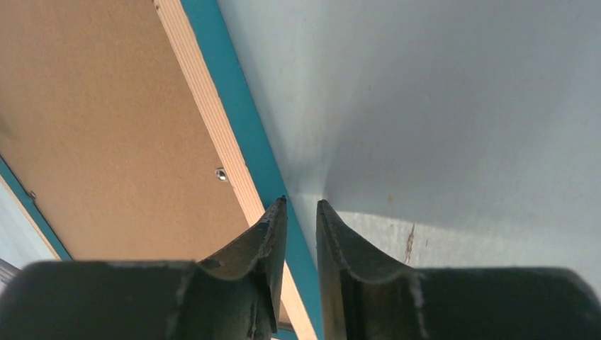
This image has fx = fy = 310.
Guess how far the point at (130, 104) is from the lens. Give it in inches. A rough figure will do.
7 inches
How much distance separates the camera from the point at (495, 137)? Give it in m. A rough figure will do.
0.10 metres
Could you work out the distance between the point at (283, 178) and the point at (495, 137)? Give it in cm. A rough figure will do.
9 centimetres
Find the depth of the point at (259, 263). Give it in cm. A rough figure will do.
8 centimetres
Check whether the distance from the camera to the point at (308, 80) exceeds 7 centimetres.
yes
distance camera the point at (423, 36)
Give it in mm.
100 millimetres
